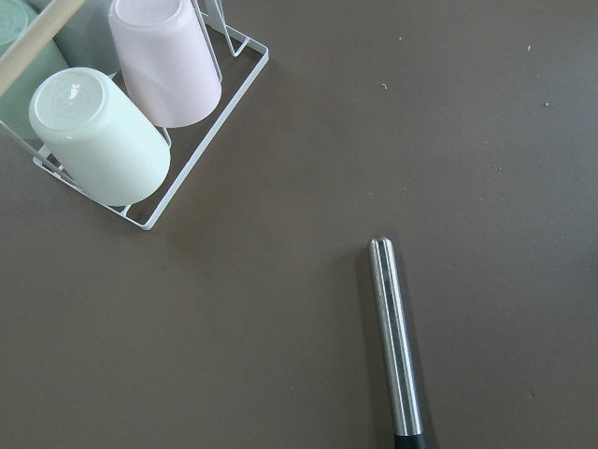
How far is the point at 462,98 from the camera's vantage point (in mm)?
467

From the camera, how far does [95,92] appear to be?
275mm

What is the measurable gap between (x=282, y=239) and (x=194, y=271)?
0.088 m

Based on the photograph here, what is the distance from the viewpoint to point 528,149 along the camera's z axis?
455 millimetres

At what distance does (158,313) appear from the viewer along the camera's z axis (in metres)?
0.397

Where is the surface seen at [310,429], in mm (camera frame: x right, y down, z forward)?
(10, 176, 377)

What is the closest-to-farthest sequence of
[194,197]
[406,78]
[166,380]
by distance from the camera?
[166,380], [194,197], [406,78]

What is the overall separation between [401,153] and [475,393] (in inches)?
9.37

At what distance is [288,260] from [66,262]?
20.7 cm

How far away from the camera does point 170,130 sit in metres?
0.443

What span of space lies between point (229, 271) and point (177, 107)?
6.17 inches

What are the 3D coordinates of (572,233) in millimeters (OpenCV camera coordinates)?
(273, 6, 434)

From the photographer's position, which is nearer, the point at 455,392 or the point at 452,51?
the point at 455,392

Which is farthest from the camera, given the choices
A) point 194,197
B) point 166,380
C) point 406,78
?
point 406,78

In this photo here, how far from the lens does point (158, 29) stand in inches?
11.30

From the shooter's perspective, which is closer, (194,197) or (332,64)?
(194,197)

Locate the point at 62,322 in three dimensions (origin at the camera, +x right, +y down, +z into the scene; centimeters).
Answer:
(-21.4, 8.6, 39.2)

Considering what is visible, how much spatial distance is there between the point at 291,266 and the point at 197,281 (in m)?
0.089

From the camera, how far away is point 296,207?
0.429 meters

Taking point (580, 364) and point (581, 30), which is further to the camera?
point (581, 30)

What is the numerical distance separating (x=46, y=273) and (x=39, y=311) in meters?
0.034

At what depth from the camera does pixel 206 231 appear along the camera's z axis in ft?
1.373

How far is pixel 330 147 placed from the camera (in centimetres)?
44.6
